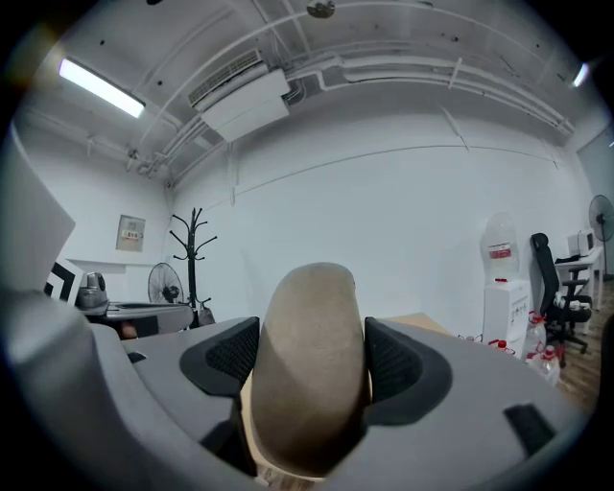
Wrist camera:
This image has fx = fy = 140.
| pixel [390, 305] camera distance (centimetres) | 108.7 |
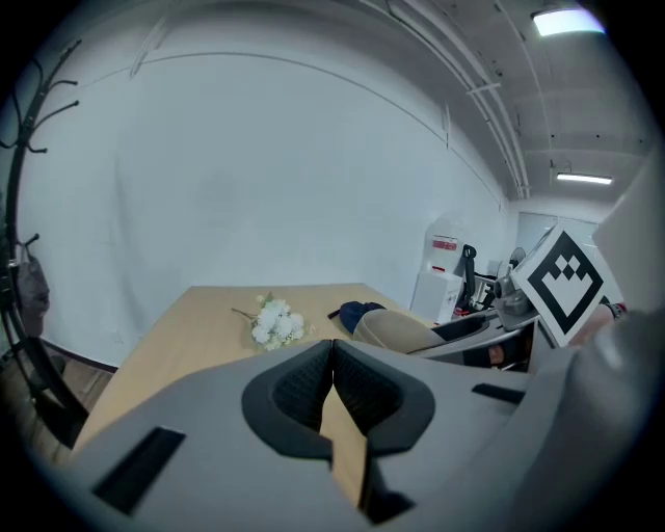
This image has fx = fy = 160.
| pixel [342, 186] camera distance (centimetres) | 94.7 |
